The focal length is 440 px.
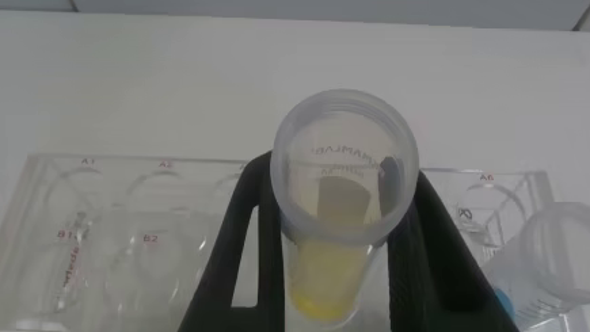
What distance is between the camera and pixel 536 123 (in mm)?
308

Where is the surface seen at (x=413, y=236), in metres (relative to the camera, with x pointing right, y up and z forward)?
(0.026, -0.015, 0.095)

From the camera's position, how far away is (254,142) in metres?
0.300

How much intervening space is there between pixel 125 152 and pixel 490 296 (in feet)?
0.865

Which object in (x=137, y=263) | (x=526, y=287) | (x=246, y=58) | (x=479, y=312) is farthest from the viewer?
(x=246, y=58)

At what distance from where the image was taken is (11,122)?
0.308 metres

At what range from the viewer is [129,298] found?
0.785 ft

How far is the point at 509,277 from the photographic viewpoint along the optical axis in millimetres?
150

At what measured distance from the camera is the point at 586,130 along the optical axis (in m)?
0.305

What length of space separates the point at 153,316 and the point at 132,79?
0.585 feet

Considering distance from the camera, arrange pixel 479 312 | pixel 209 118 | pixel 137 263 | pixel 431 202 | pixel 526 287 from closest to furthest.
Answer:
pixel 479 312, pixel 431 202, pixel 526 287, pixel 137 263, pixel 209 118

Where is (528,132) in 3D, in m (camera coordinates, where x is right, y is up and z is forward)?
(0.161, 0.023, 0.304)

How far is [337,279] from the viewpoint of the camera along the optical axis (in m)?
0.122

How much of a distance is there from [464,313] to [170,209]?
0.211 m

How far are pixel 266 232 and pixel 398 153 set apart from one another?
0.036 meters

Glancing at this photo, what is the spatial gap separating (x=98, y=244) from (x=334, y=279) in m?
0.187

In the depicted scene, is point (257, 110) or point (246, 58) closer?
point (257, 110)

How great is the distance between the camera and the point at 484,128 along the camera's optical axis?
12.02 inches

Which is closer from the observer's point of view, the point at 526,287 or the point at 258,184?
the point at 258,184

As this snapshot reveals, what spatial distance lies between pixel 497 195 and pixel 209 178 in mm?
181

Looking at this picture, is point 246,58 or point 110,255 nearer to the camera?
point 110,255

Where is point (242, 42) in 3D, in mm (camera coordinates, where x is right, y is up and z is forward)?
(-41, 95, 347)

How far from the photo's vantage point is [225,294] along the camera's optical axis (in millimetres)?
83
